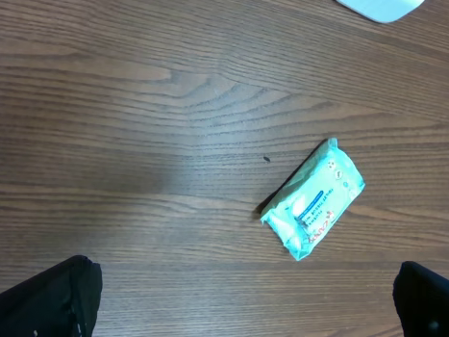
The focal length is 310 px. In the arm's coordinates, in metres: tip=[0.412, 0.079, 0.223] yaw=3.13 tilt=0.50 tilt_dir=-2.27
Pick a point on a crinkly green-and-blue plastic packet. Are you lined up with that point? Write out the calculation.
Crinkly green-and-blue plastic packet: at (308, 205)
Where the gripper would land: (167, 181)
Gap right in the image ≈ 0.144 m
Gap up in the image ≈ -0.027 m
Image right, in the arm's axes = (cos(yaw), sin(yaw)) = (cos(3.13), sin(3.13)) = (-1.000, 0.012)
Image up, in the arm's axes = (-sin(yaw), cos(yaw)) = (-0.012, -1.000)
Move = gap right × image right + gap up × image up = 0.144 × (-1.000, 0.012) + (-0.027) × (-0.012, -1.000) = (-0.144, 0.029) m
New position = tip + move = (0.412, 0.079) + (-0.144, 0.029) = (0.268, 0.108) m
Length of the move = √((-0.144)² + 0.029²) = 0.147 m
Lined up (within 0.02 m)? 0.147 ≥ 0.02, so no
